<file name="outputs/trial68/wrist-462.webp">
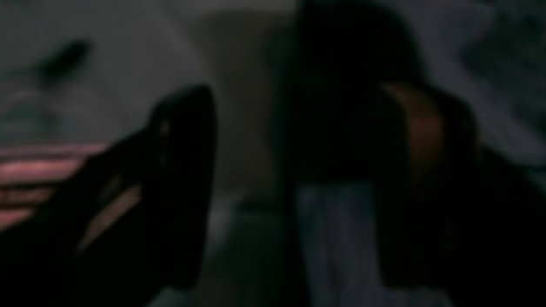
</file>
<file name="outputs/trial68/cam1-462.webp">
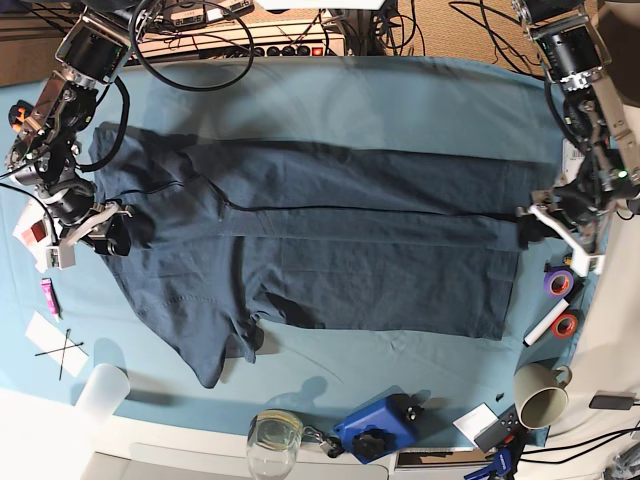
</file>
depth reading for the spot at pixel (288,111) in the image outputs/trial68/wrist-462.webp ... 0.150 meters.
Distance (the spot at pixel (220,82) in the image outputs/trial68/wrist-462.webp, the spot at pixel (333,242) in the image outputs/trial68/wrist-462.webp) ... 0.062 meters.
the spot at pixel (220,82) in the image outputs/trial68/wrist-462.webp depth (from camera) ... 0.147 meters.
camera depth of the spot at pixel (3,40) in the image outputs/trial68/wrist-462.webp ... 0.137 meters.
